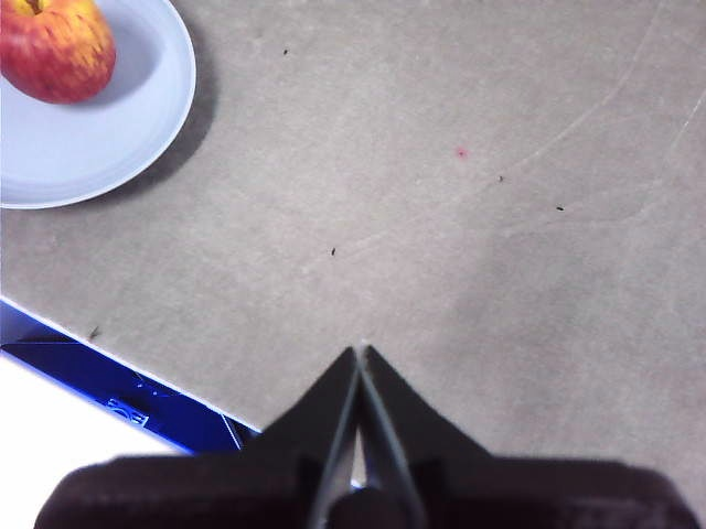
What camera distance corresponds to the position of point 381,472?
97 mm

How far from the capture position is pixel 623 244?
404 millimetres

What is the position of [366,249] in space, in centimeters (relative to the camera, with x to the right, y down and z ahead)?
(0.4, -1.0, 36.7)

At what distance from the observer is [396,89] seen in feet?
1.32

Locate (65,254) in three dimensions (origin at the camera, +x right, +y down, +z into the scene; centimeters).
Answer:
(-19.5, -0.6, 32.9)

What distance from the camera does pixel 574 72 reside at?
0.44 meters

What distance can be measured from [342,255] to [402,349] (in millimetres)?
81

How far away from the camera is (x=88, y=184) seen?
0.33m

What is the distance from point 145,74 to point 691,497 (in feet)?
1.67

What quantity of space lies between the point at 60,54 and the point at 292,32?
176mm

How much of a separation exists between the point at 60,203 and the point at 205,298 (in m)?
0.11

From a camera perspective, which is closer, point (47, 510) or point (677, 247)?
point (47, 510)

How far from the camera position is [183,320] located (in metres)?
0.33

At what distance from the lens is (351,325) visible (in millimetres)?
351

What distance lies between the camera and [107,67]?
1.042ft

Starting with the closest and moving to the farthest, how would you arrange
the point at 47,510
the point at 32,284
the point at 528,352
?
the point at 47,510, the point at 32,284, the point at 528,352

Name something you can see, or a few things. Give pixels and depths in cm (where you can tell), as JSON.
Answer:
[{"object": "plate", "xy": [122, 132], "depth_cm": 35.0}, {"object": "apple", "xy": [55, 46], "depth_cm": 28.0}, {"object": "blue strip", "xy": [100, 380]}]

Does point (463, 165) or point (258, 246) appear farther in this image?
point (463, 165)
